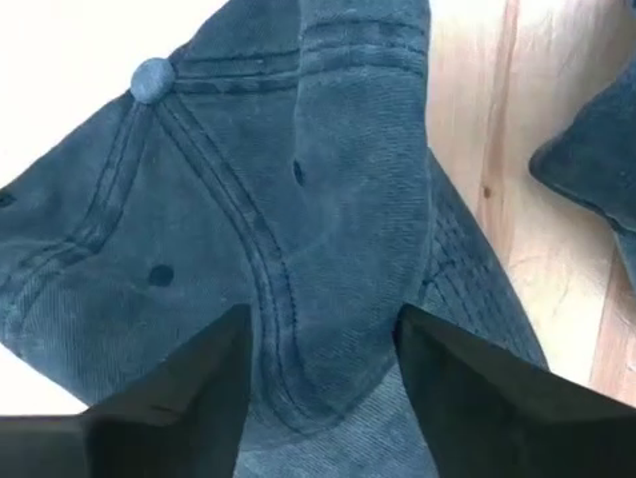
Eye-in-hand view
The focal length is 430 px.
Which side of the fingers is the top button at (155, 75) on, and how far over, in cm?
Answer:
Maybe 5.1 cm to the left.
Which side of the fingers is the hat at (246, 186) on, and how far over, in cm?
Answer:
Maybe 2.0 cm to the left.
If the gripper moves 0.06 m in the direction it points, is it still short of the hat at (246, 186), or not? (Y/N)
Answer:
N
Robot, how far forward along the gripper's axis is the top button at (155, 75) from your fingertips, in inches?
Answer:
2.2 in more.
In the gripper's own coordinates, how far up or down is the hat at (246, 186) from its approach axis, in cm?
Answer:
Shift 2.6 cm up.
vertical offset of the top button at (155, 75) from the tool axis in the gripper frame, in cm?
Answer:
Go 5.9 cm up.
